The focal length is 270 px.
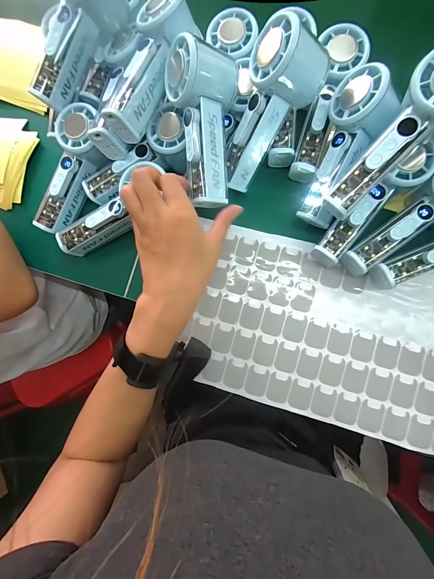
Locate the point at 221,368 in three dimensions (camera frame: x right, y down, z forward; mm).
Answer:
(6, 97, 330)

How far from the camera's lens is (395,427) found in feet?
0.98

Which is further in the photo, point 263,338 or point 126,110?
point 263,338

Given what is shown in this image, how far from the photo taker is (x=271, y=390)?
0.32m

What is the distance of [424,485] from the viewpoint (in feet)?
3.08

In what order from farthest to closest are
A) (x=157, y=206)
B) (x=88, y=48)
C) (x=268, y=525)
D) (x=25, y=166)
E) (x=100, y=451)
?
(x=25, y=166) > (x=88, y=48) > (x=100, y=451) > (x=157, y=206) > (x=268, y=525)

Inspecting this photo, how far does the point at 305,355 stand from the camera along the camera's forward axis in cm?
31.8

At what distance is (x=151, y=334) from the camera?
0.844 feet

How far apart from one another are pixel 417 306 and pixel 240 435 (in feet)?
0.91

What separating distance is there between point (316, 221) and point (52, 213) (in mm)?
316

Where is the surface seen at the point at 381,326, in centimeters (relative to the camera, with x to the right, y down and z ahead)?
(19.1, 4.3, 30.9)

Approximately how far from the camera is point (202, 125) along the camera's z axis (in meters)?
0.27

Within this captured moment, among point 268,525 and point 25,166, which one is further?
point 25,166

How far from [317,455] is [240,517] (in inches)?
8.84

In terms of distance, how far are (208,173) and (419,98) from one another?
18.9 centimetres

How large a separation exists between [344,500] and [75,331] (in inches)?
18.91

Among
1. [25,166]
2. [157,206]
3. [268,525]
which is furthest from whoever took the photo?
[25,166]

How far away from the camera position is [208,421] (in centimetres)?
40.8

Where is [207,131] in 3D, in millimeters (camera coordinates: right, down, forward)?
(-10, -161, 273)

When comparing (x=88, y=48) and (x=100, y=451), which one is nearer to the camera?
(x=100, y=451)

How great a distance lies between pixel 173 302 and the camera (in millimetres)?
254

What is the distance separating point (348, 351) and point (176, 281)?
21.6 centimetres

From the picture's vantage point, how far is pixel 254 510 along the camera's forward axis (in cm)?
19.4
